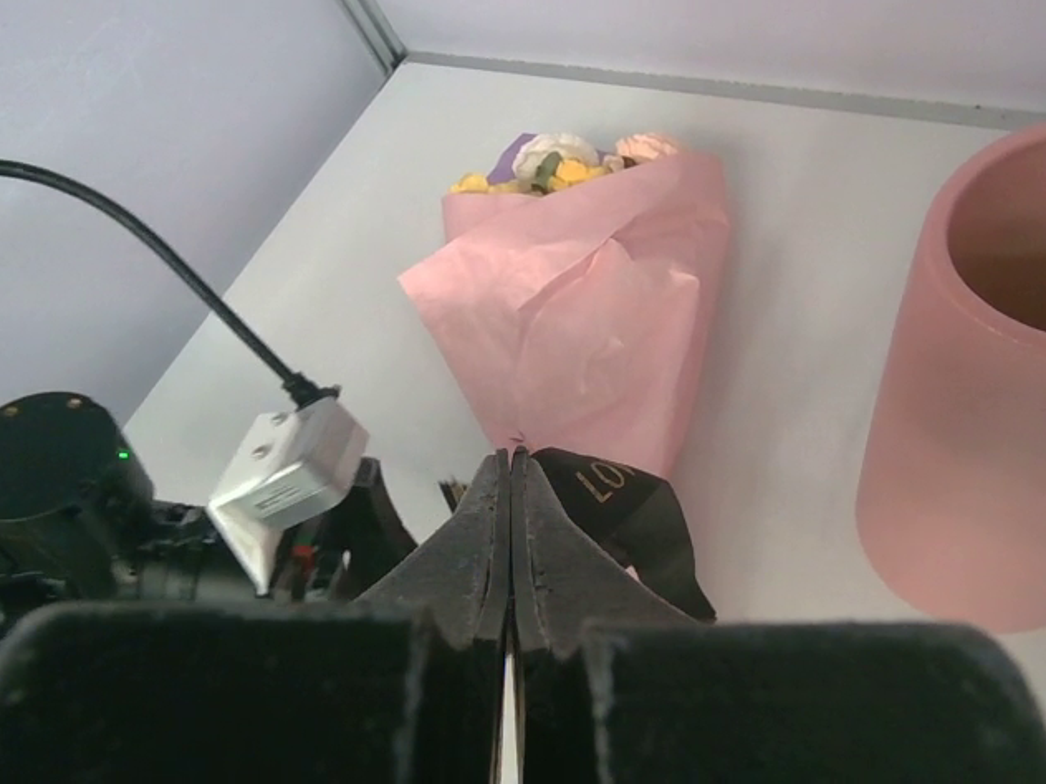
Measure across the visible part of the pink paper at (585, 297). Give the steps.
Actual size ~ 21.4 cm
Edge pixels: (414, 267), (709, 319)
Apparent size = sqrt((709 - 414)**2 + (319 - 267)**2) = 300 px
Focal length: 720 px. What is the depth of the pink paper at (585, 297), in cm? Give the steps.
Depth = focal length * actual size / apparent size = 720 * 21.4 / 300 = 51.4 cm
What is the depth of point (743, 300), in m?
0.539
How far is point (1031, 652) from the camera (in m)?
0.373
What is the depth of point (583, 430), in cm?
48.0
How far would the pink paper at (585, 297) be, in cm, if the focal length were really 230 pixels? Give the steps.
Depth = focal length * actual size / apparent size = 230 * 21.4 / 300 = 16.4 cm
